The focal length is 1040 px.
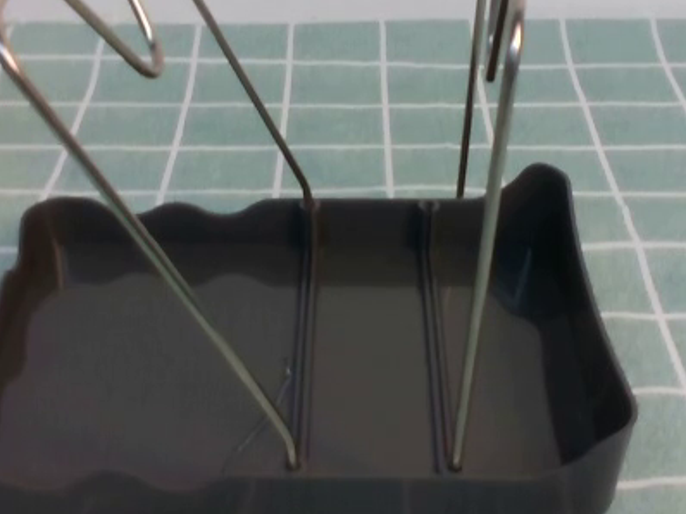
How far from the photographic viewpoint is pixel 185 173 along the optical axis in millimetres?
483

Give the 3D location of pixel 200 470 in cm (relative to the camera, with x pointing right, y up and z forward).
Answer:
(-4.7, -7.0, 34.3)

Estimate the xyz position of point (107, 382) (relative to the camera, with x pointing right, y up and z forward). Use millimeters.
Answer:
(-84, -45, 373)

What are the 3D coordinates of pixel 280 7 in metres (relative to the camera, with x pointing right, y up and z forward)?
(-0.035, 0.140, 0.597)

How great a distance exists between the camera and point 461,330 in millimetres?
399

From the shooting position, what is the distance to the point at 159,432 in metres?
0.355

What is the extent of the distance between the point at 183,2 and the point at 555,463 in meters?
0.361

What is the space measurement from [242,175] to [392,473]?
189 mm

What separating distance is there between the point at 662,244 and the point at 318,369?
6.86 inches

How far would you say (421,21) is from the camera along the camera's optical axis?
61.0cm

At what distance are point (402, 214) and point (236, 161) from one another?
10.6cm

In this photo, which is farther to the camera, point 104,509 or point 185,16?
point 185,16

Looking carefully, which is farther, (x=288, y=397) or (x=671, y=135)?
(x=671, y=135)

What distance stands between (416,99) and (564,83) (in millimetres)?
86

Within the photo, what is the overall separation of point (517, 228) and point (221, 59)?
220 millimetres

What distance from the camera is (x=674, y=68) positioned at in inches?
23.00

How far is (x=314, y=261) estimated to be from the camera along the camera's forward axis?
1.383 feet

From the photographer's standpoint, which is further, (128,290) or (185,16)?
(185,16)

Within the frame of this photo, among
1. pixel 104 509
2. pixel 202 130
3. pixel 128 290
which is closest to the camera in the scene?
pixel 104 509

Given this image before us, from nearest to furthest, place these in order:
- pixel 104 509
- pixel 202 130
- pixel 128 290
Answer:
pixel 104 509
pixel 128 290
pixel 202 130

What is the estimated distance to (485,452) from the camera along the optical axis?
1.159 feet

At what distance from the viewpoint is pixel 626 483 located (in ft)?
1.139

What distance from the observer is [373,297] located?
412 mm
